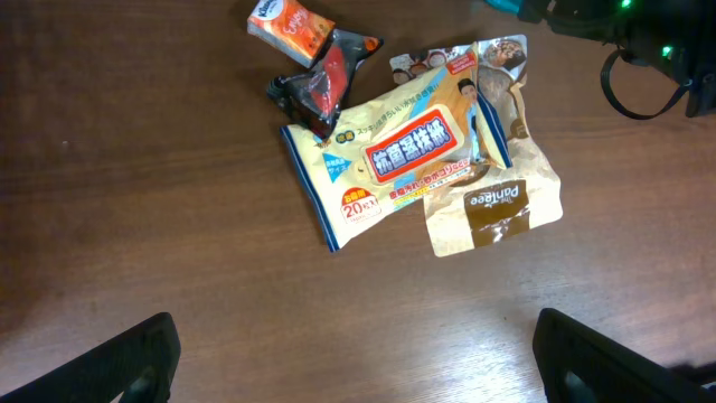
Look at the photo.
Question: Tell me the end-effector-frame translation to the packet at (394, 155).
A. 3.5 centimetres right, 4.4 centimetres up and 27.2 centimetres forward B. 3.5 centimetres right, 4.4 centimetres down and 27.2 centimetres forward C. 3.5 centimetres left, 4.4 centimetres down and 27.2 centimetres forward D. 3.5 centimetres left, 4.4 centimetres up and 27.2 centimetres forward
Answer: B. 3.5 centimetres right, 4.4 centimetres down and 27.2 centimetres forward

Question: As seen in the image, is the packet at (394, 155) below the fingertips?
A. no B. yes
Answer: A. no

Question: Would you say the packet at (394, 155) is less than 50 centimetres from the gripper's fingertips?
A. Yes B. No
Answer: A. Yes

